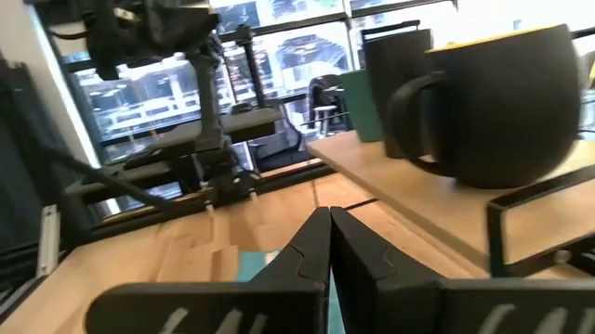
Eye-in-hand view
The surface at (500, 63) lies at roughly 18.6 centimetres from the camera.
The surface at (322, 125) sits 361.7 centimetres from the camera.
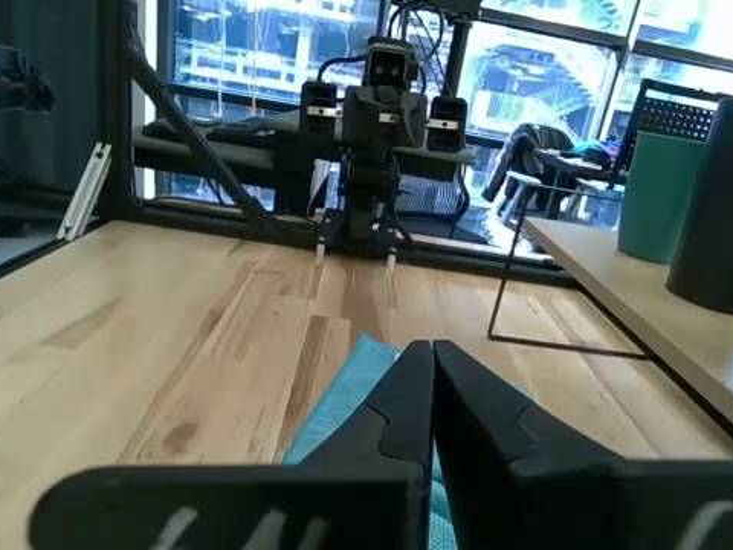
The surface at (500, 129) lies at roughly 369.3 centimetres from the camera.
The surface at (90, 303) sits 50.7 centimetres from the camera.
